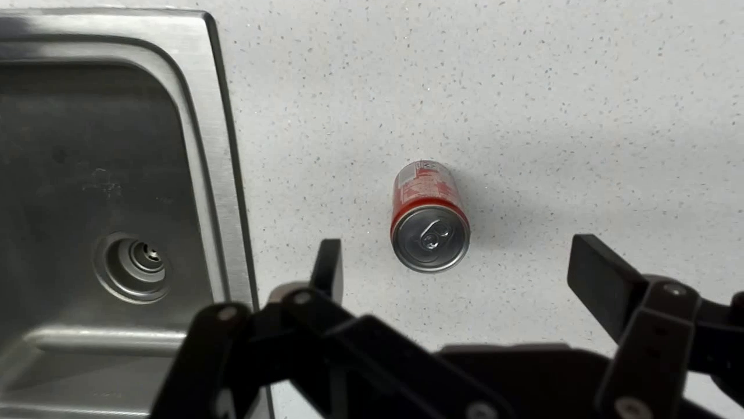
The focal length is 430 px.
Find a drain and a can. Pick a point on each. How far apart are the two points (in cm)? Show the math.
Drain: pixel (128, 263), depth ≈ 62.7 cm
Can: pixel (430, 226), depth ≈ 30.5 cm
Gap in the image plane ≈ 40.8 cm
Depth gap = 62.7 - 30.5 = 32.2 cm
Total distance = sqrt(gap in the image plane^2 + depth gap^2) = sqrt(40.8^2 + 32.2^2) = 52.0 cm
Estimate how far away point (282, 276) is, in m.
0.45
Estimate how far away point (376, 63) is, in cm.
35.9
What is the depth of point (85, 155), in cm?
52.9
